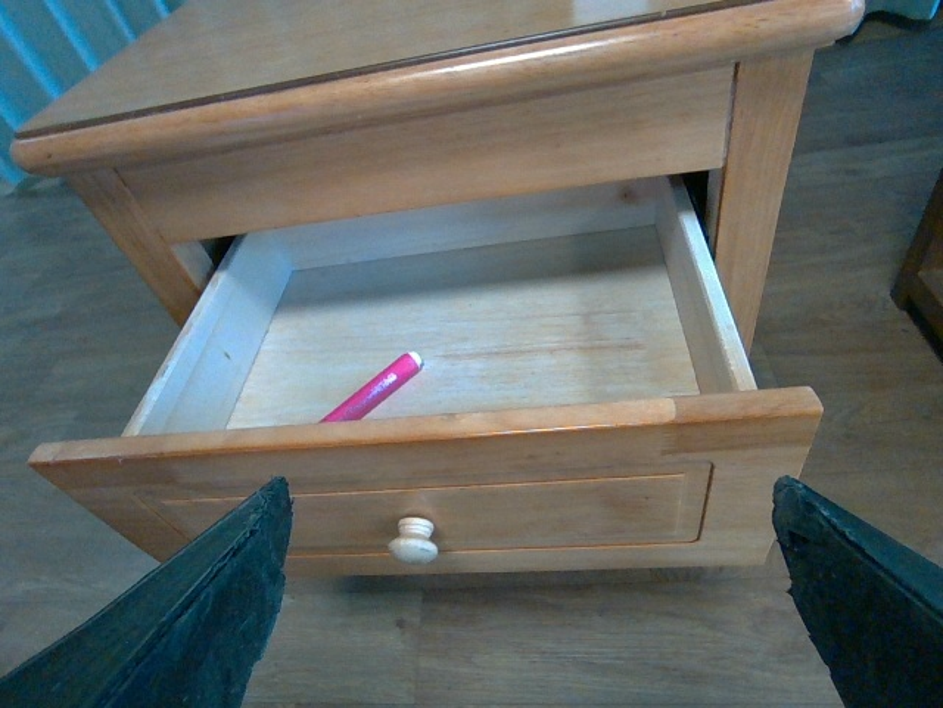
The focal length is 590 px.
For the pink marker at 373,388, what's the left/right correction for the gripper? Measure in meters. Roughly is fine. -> left by 0.08 meters
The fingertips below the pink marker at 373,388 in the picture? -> yes
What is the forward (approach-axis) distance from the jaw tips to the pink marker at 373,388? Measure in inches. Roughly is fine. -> roughly 11 inches
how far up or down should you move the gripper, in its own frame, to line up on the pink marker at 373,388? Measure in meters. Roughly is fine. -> down by 0.15 meters
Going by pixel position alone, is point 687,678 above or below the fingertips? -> below
